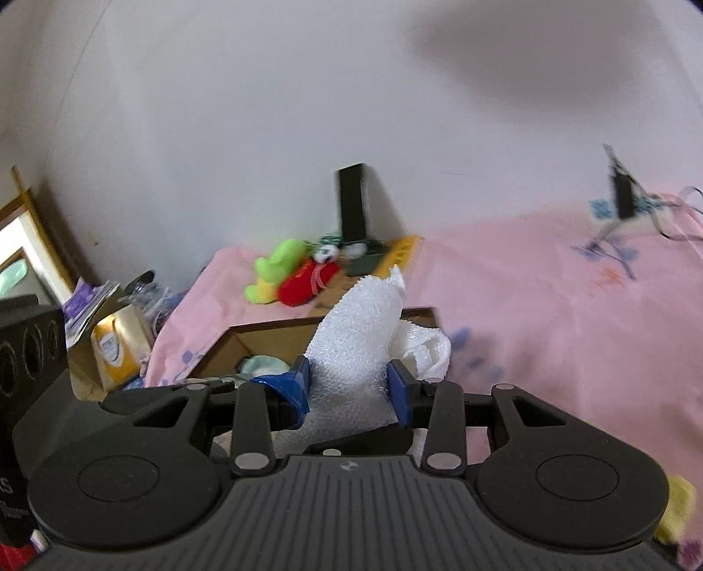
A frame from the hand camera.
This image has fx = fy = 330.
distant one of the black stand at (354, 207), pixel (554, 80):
the black stand at (354, 207)
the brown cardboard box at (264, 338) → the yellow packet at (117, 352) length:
61.5 cm
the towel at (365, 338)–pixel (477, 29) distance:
55.4 cm
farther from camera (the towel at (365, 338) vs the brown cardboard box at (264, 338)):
the brown cardboard box
